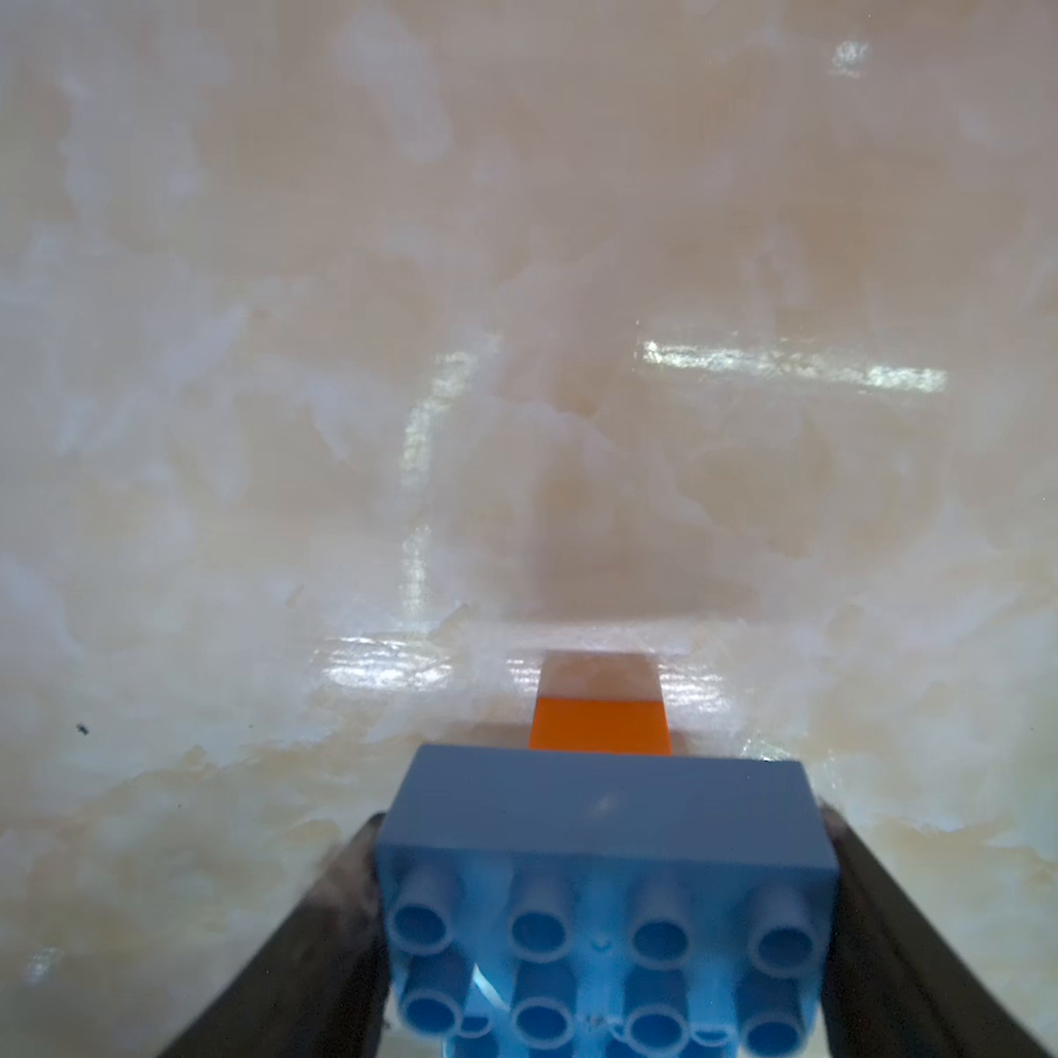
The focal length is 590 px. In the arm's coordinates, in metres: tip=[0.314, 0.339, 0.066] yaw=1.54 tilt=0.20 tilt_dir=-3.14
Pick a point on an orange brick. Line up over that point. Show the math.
Orange brick: pixel (577, 725)
Spot straight below the gripper: (591, 859)
Offset right in the picture ≈ -0.004 m
Offset up in the picture ≈ -0.006 m, after correcting for the viewing angle (in raw pixels, the point is above the landing spot)
Picture right, in the arm's axes = (cos(yaw), sin(yaw)) = (cos(1.54), sin(1.54)) = (0.031, 1.000)
Picture up, in the arm's axes = (-sin(yaw), cos(yaw)) = (-1.000, 0.031)
Move = offset right · picture right + offset up · picture up = -0.004 · (0.031, 1.000) + (-0.006) · (-1.000, 0.031) = (0.006, -0.004) m
Target = tip + move = (0.314, 0.339) + (0.006, -0.004) = (0.320, 0.335) m
Length of the move = √(0.006² + (-0.004)²) = 0.007 m
Lined up already (within 0.02 m)? 0.007 < 0.02, so yes
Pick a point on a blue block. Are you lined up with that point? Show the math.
Blue block: pixel (606, 894)
Spot straight below the gripper: (591, 859)
Offset right in the picture ≈ 0.002 m
Offset up in the picture ≈ 0.011 m, after correcting for the viewing angle (in raw pixels, the point is below the landing spot)
Picture right, in the arm's axes = (cos(yaw), sin(yaw)) = (cos(1.54), sin(1.54)) = (0.031, 1.000)
Picture up, in the arm's axes = (-sin(yaw), cos(yaw)) = (-1.000, 0.031)
Move = offset right · picture right + offset up · picture up = 0.002 · (0.031, 1.000) + 0.011 · (-1.000, 0.031) = (-0.011, 0.002) m
Target = tip + move = (0.314, 0.339) + (-0.011, 0.002) = (0.303, 0.341) m
Length of the move = √((-0.011)² + 0.002²) = 0.011 m
Lined up (within 0.02 m)? 0.011 < 0.02, so yes
